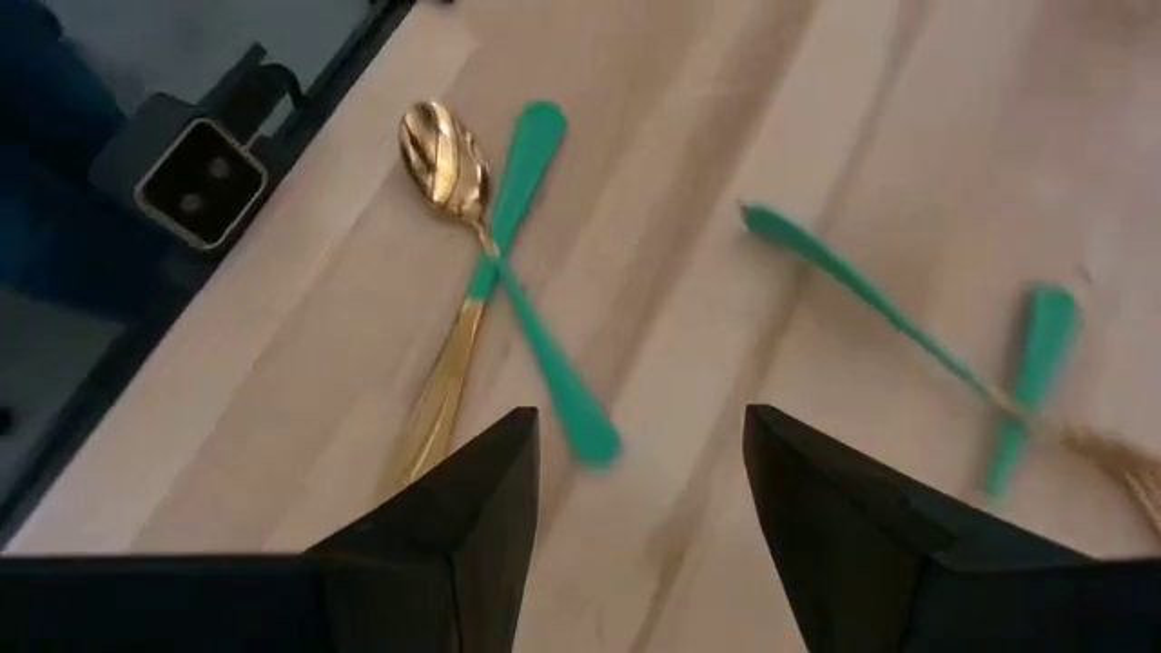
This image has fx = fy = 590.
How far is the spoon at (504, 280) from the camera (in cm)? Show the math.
True size: about 17.1 cm
Edge pixels: (417, 106), (597, 466)
Size in pixels = sqrt((597 - 417)^2 + (466 - 106)^2) = 402 px
Depth = focal length * true size / size in pixels = 590 * 17.1 / 402 = 25.1 cm
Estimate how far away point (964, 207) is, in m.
0.245
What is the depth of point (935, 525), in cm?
6.6
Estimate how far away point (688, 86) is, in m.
0.271
